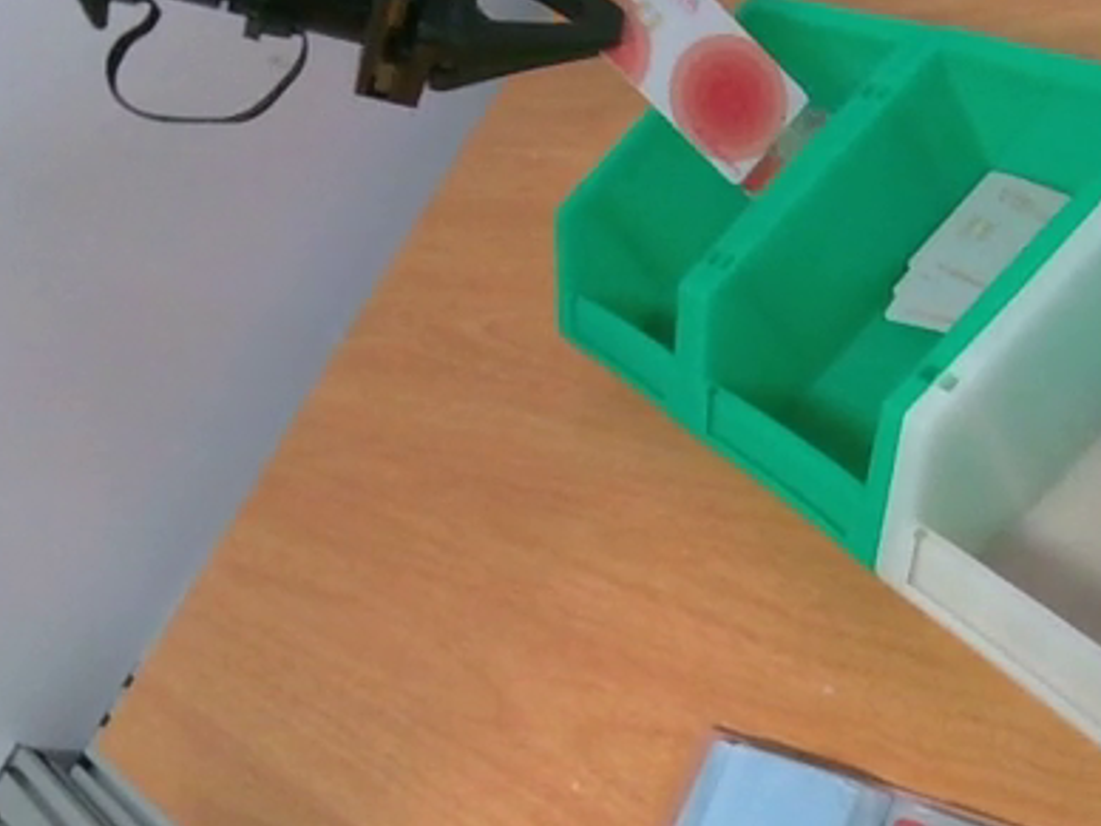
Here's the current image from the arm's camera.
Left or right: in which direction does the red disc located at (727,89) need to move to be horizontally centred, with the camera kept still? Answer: left
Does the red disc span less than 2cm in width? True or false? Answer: false
